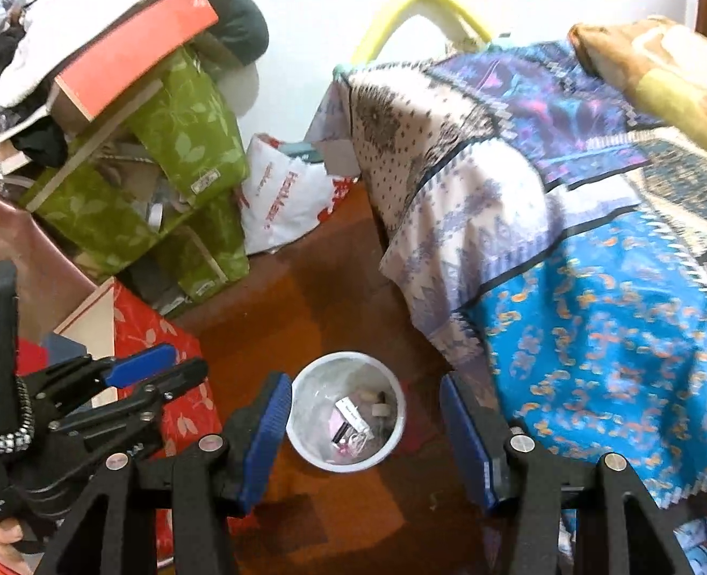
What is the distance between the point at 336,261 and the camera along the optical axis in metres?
0.855

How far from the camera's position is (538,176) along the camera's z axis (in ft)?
0.772

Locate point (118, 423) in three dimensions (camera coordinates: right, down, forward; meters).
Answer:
(-0.112, 0.063, 0.118)

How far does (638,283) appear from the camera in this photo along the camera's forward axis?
182 millimetres

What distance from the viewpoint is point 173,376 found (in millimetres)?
167

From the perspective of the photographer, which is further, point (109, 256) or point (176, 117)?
point (109, 256)

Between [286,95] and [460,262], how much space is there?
891 millimetres

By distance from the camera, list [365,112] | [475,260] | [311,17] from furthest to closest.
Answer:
1. [311,17]
2. [365,112]
3. [475,260]

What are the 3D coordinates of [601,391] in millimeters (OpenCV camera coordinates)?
(188, 78, 191)

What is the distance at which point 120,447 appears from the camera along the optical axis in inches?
3.98

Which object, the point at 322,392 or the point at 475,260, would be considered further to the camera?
the point at 322,392

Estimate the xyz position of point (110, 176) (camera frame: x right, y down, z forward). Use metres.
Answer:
(-0.436, -0.202, 0.452)

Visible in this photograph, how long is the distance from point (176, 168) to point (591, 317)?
2.050 feet

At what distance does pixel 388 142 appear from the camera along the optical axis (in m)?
0.359

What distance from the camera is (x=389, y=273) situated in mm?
375

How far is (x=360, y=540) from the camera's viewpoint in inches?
19.79

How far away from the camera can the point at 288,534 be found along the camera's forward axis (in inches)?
20.97

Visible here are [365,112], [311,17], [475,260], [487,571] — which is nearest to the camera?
[475,260]

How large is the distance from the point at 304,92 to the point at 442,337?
91.0 centimetres

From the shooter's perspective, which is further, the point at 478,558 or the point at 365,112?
the point at 478,558

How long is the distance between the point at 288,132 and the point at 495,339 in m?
0.990

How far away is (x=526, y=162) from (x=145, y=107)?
21.11 inches

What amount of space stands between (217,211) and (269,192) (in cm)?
14.6
